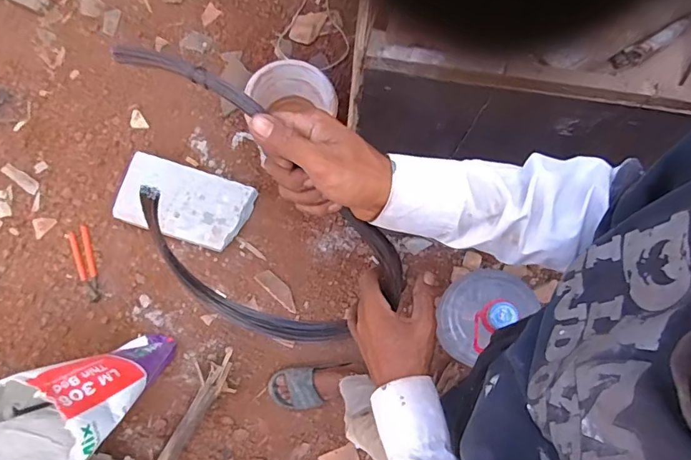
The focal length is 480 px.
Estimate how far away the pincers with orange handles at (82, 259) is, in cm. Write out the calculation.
Endpoints: (78, 227), (96, 302)
True span: about 22.4 cm
Apparent span = sqrt((96 - 78)^2 + (302 - 227)^2) = 77 px
Distance from the camera = focal length * true span / apparent span = 480 * 22.4 / 77 = 139.6 cm
